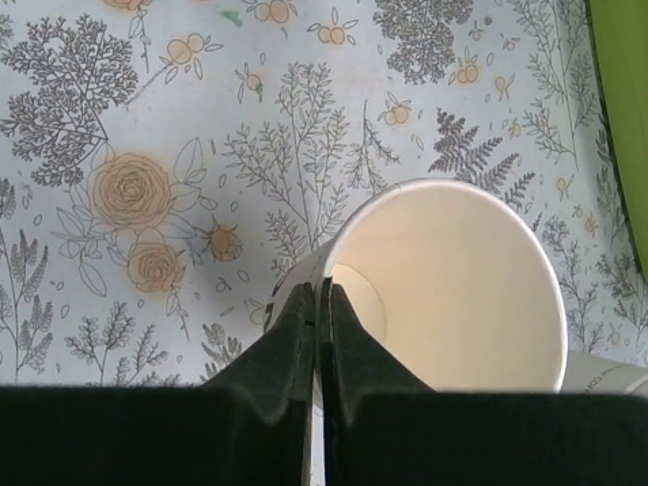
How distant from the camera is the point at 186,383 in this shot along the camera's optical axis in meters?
0.297

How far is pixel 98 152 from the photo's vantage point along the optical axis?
0.883ft

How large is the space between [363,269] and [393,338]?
0.105 ft

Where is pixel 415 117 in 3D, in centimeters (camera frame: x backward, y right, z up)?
(-33.3, 5.7, 7.9)

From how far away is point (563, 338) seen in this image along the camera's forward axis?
0.170 m

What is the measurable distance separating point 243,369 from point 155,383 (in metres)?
0.226

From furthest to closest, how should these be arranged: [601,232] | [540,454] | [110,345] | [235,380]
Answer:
1. [601,232]
2. [110,345]
3. [235,380]
4. [540,454]

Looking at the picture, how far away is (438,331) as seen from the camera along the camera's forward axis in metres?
0.206

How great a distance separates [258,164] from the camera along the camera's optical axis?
300 mm

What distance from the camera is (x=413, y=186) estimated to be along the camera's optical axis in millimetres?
163

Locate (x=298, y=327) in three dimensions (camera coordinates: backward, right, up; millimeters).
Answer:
(-108, -5, -17)

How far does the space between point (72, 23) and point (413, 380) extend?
25.8 cm

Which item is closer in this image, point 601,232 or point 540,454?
point 540,454

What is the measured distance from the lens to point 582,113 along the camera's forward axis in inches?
15.08

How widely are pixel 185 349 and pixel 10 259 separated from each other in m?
0.099

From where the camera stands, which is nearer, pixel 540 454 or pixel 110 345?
pixel 540 454

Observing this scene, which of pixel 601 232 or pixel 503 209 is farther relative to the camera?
pixel 601 232

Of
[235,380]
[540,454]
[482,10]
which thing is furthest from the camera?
[482,10]

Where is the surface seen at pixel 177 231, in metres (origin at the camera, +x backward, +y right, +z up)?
(-0.287, -0.079, 0.006)

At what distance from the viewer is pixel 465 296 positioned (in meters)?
0.197

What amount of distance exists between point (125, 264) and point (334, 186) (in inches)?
4.93

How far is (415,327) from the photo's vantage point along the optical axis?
8.49 inches

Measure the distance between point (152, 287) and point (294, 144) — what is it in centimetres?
11.1
